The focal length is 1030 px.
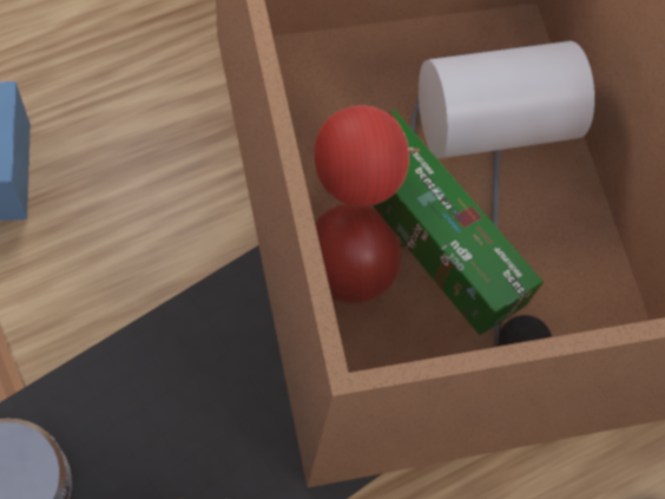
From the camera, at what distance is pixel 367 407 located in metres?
0.572

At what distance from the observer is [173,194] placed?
829 mm

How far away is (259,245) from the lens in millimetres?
806

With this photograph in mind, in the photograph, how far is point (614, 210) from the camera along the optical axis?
2.764ft

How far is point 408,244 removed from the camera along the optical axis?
74.2cm

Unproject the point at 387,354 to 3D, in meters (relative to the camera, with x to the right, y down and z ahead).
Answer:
(0.041, 0.079, 0.781)

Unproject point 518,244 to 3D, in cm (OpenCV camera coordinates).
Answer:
(14.9, -0.4, 83.0)

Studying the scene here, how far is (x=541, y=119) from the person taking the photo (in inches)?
30.40

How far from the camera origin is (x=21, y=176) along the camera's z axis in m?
0.793

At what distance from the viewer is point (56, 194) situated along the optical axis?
0.820 m

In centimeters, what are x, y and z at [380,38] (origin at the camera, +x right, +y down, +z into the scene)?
(4.2, -18.5, 90.6)

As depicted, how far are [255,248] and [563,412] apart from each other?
0.272m

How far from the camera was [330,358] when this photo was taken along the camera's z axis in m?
0.546

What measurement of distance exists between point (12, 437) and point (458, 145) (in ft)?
1.248
